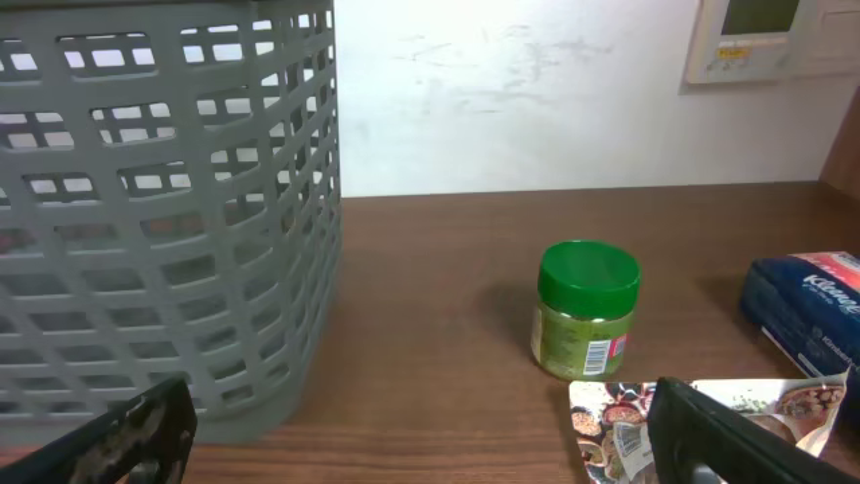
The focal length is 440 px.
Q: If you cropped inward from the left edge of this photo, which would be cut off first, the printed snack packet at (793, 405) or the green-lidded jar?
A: the green-lidded jar
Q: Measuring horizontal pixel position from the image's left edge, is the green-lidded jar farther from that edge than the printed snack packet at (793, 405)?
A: no
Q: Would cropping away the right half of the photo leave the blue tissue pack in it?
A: no
